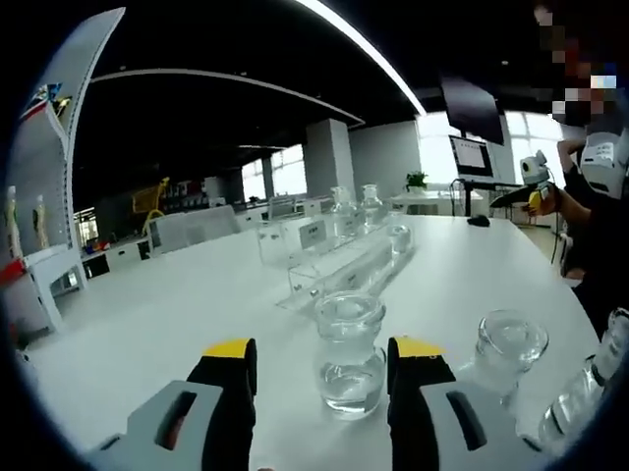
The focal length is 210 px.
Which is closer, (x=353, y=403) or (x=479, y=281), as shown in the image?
(x=353, y=403)

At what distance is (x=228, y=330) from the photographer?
0.754ft

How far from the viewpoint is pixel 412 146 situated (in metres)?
4.45

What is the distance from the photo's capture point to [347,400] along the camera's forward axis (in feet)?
0.32

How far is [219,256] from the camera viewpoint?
1.955ft

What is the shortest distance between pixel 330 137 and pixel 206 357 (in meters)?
4.74

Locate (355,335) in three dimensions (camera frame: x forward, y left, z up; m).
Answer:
(0.091, -0.016, -0.046)

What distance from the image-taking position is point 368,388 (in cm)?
9.7

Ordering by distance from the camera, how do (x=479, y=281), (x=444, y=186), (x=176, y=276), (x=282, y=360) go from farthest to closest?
(x=444, y=186) → (x=176, y=276) → (x=479, y=281) → (x=282, y=360)

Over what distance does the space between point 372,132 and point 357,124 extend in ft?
1.71

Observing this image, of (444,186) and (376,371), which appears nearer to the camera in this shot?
(376,371)

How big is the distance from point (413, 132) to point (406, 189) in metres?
2.56

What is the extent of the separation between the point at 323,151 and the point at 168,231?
4.19m

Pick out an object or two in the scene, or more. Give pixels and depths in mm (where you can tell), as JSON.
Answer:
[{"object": "clear glass reagent bottle", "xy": [349, 355]}, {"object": "monitor", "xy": [470, 155], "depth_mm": 874}, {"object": "clear acrylic reagent rack", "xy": [334, 263]}]

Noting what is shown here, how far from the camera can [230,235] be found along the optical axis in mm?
955

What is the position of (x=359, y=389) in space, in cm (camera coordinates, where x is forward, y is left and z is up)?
(9.6, -2.2, -8.7)

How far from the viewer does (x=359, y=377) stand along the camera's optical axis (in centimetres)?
9.7

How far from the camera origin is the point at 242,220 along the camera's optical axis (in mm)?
2421
